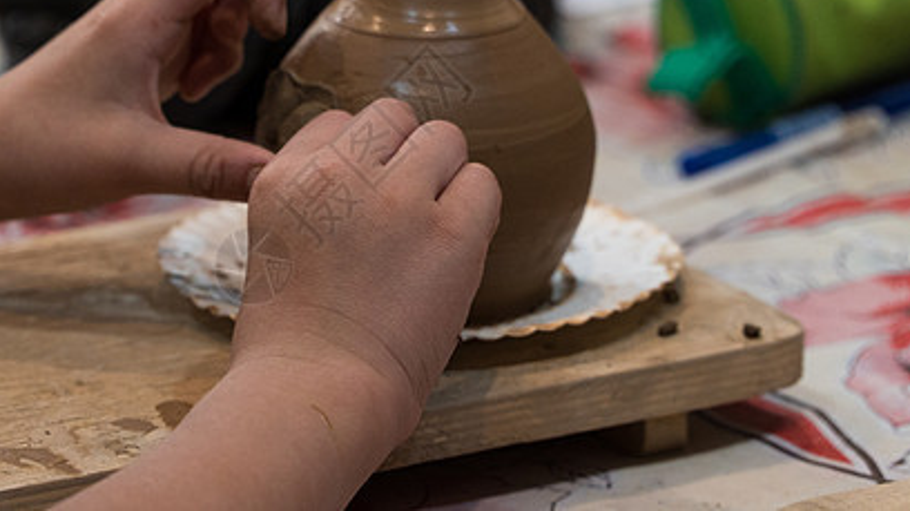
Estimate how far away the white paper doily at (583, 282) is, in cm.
97.4
